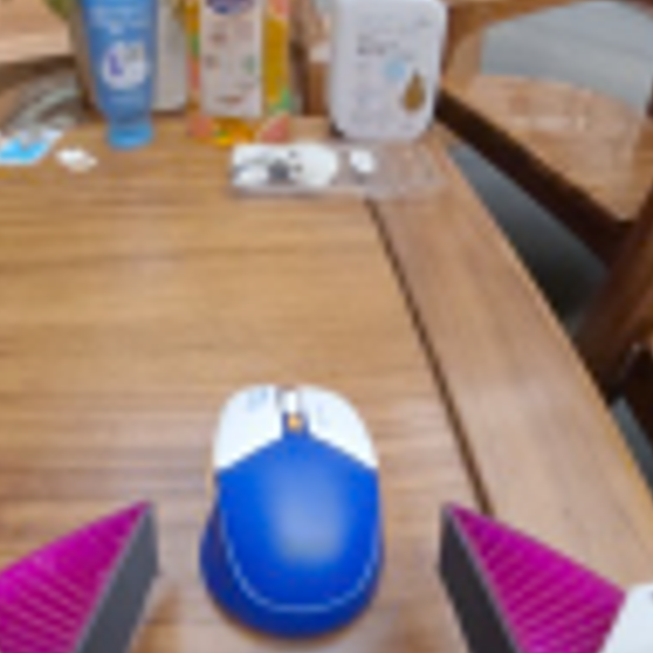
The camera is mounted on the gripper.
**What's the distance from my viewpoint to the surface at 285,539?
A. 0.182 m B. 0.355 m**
A. 0.182 m

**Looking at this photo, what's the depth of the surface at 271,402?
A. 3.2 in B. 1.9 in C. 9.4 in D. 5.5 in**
C. 9.4 in

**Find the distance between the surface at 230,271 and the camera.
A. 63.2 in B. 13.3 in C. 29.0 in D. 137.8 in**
B. 13.3 in

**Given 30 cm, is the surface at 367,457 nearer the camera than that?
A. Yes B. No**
A. Yes

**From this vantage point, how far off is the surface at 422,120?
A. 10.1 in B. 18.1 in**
B. 18.1 in

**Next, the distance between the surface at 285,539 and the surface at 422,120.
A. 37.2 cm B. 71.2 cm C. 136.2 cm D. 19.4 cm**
A. 37.2 cm

